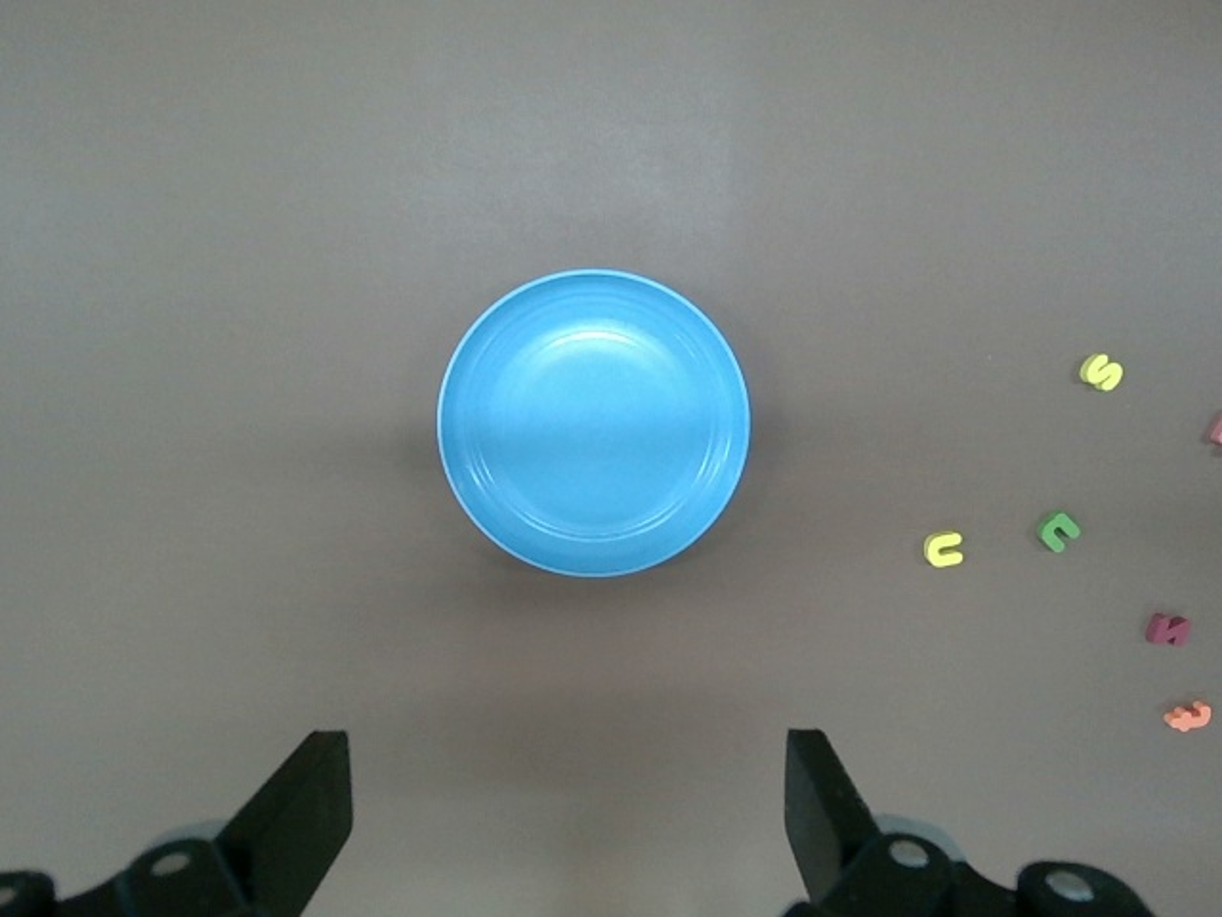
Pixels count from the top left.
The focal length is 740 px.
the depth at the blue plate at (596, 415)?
0.481 metres.
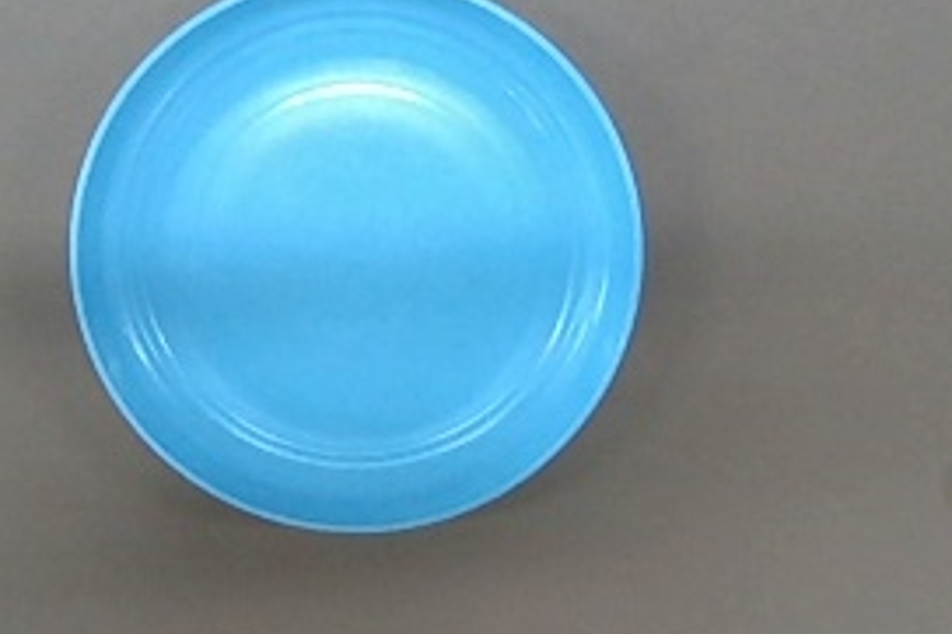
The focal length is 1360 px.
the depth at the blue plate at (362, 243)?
0.481 metres.
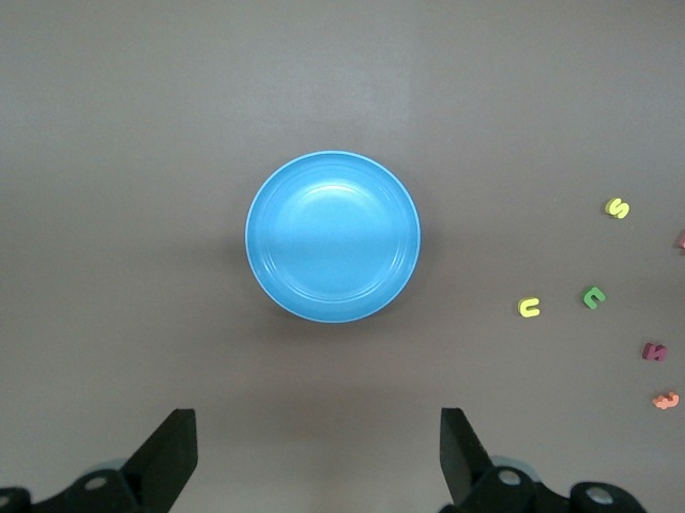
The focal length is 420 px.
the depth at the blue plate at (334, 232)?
0.481 metres.
